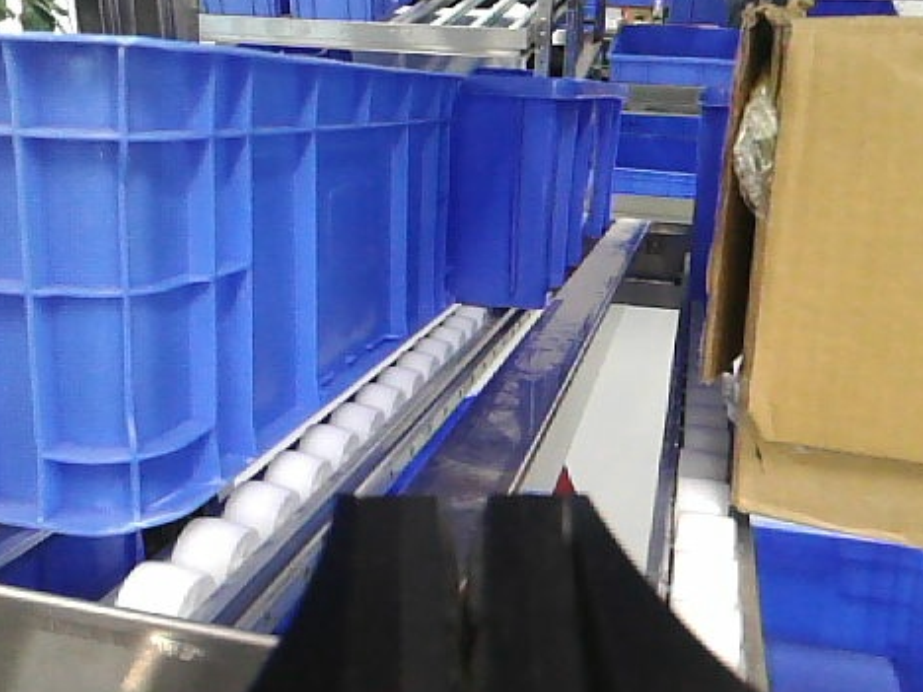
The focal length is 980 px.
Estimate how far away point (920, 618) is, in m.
1.223
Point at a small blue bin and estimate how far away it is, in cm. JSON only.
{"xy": [874, 639], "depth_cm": 127.6}
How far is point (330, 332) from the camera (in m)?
0.541
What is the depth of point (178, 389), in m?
0.388
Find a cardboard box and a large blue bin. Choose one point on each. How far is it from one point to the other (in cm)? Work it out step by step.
Cardboard box: pixel (916, 233), depth ≈ 38.7 cm
Large blue bin: pixel (127, 255), depth ≈ 35.1 cm
Gap across the image ≈ 29.8 cm
Depth gap = 38.7 - 35.1 = 3.6 cm
Straight-line distance = √(gap across the image² + depth gap²) = √(29.8² + 3.6²) = 30.0 cm
